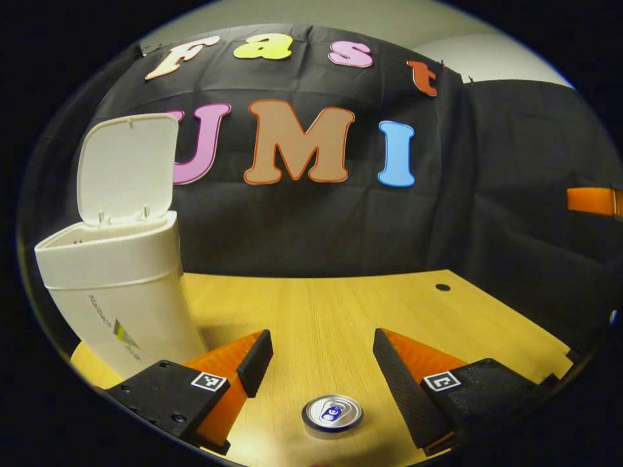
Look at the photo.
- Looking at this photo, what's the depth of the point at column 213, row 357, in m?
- The point at column 213, row 357 lies at roughly 0.091 metres from the camera.
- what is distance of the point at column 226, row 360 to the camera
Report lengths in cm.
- The point at column 226, row 360 sits 9.0 centimetres from the camera.
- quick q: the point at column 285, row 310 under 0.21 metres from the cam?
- No
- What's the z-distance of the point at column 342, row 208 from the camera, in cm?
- Measured from the camera, the point at column 342, row 208 is 64.3 centimetres away.
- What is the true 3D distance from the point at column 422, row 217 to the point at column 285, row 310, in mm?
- From the point at column 422, row 217 to the point at column 285, row 310 it is 587 millimetres.
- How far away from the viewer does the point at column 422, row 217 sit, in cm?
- In camera coordinates, the point at column 422, row 217 has a depth of 67.3 centimetres.
